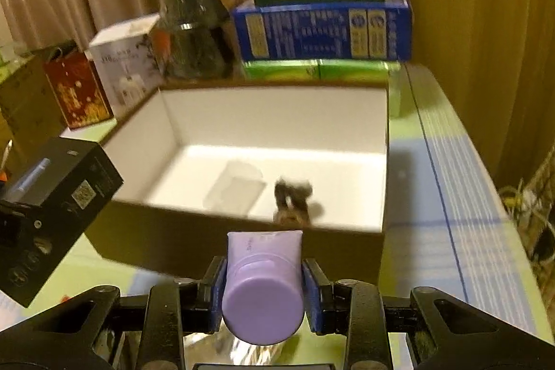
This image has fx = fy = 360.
How much jaw opening does the purple tube require, in cm?
Around 2.4 cm across.
